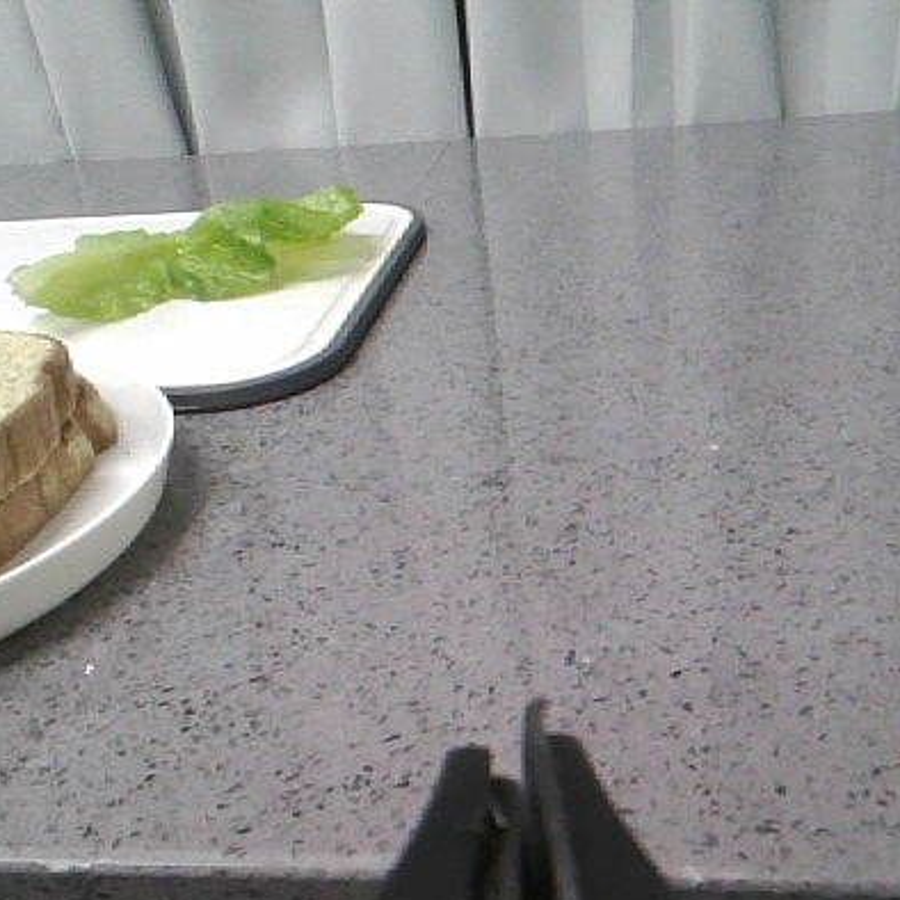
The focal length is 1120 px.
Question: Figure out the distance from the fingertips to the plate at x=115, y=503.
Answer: Around 20.1cm, I'd say.

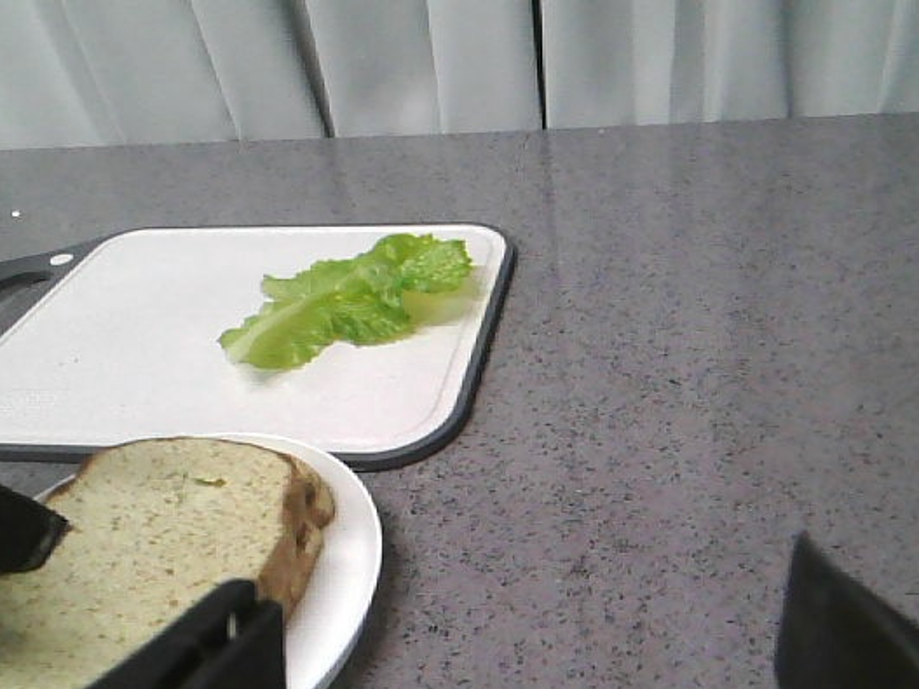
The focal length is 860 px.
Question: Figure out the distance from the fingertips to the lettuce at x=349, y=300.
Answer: Around 40.9cm, I'd say.

